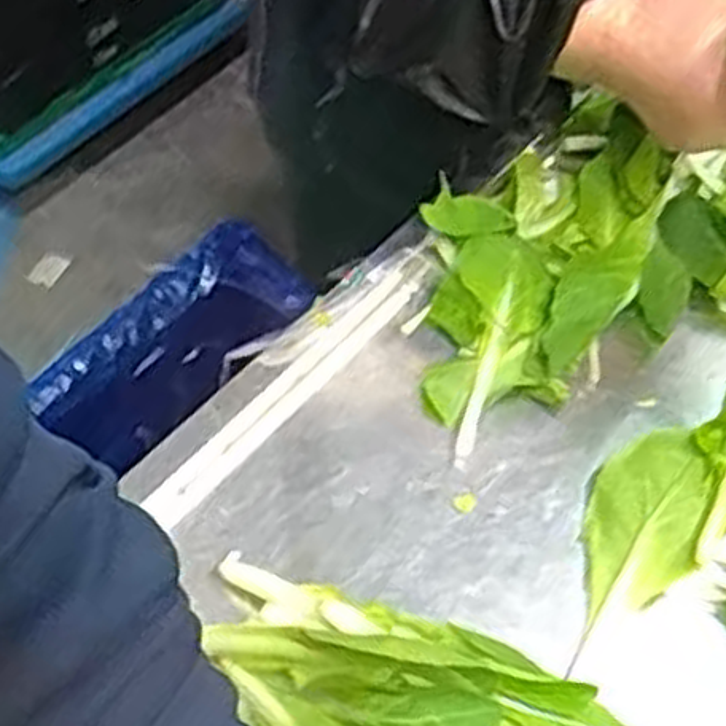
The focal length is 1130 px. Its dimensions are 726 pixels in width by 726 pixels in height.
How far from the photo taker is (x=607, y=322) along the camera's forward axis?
65.5cm

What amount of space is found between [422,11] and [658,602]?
1.087 feet

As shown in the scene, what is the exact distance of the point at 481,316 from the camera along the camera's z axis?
2.111ft

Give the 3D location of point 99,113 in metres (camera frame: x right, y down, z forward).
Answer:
(-0.402, -0.376, 1.785)

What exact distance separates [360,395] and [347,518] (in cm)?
8.3

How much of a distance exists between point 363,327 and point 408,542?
0.450 ft

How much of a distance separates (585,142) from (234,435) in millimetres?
301

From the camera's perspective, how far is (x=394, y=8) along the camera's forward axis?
24.69 inches

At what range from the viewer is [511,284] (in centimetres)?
64.5

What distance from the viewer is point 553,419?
62.8 centimetres

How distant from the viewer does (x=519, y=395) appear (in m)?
0.631

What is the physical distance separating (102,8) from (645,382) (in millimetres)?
1229

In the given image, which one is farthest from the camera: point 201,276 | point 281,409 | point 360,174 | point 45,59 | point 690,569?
point 45,59

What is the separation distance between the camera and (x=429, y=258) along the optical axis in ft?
2.195

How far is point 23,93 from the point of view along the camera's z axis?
1.755m

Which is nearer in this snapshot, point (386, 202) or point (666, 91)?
point (666, 91)

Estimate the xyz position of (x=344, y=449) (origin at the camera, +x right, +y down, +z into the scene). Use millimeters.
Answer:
(-10, 47, 604)

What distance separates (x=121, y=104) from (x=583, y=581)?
138.8 centimetres

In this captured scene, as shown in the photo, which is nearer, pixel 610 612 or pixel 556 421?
pixel 610 612

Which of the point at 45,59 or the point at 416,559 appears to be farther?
the point at 45,59

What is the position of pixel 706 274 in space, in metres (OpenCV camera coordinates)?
(0.200, -0.050, 0.671)

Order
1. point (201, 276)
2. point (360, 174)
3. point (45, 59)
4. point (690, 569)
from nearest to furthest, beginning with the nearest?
point (690, 569)
point (360, 174)
point (201, 276)
point (45, 59)

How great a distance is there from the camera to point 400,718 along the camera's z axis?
451 millimetres
